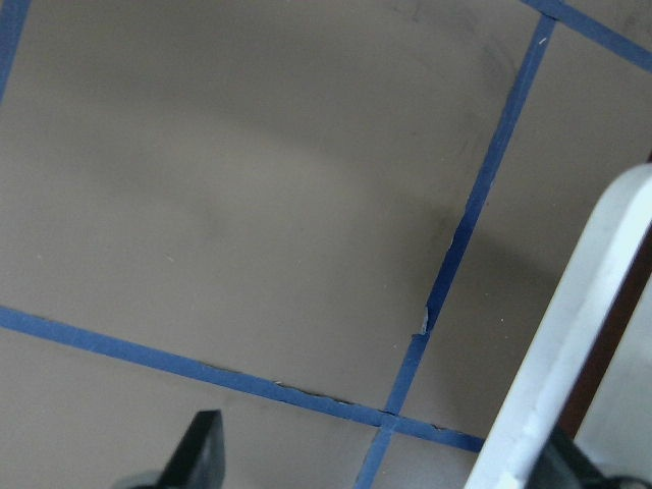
(1) From the camera's perspective on the wrist, up or down to point at the handle at (x=581, y=326)?
Solution: up
(2) Is the gripper currently to the right of the handle at (x=581, y=326), so that it must move left? Reply YES or NO.
Solution: NO
